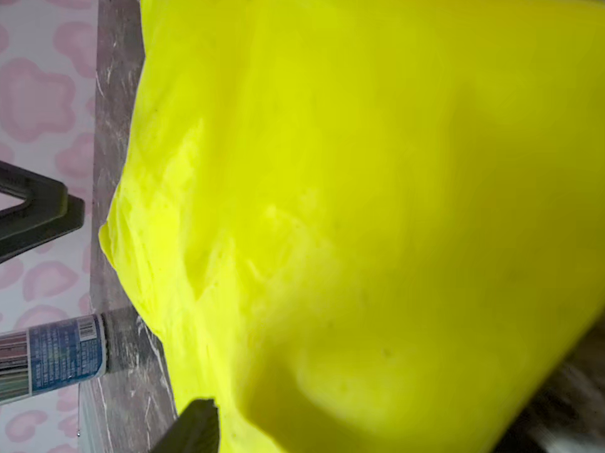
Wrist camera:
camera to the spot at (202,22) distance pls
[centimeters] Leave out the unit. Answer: 14.4
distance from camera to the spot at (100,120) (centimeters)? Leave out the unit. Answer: 45.8
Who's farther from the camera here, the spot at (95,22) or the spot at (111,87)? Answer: spot at (95,22)
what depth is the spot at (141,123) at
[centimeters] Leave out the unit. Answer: 17.5
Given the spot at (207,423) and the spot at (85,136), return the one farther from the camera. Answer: spot at (85,136)
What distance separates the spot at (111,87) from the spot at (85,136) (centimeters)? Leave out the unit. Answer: 16.7
